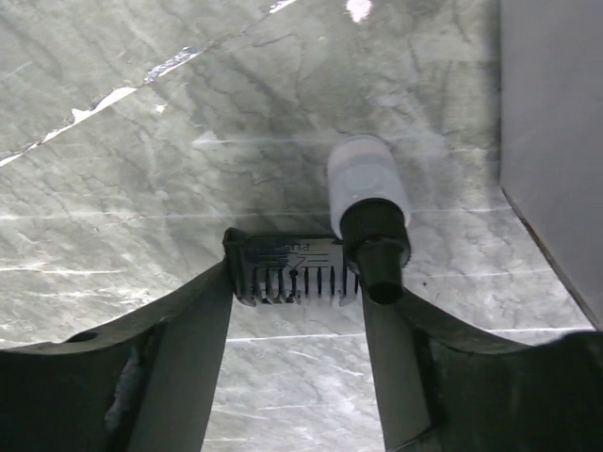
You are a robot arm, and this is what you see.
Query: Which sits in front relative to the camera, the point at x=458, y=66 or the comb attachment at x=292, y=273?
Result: The point at x=458, y=66.
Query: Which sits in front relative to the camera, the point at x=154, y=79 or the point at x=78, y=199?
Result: The point at x=154, y=79.
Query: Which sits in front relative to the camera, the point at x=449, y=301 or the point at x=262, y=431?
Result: The point at x=449, y=301.
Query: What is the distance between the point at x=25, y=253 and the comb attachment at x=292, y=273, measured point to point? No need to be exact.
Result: 108 mm.
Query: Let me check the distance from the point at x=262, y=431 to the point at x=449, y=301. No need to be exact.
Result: 172 mm.
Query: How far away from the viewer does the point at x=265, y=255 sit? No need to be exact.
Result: 135 mm.
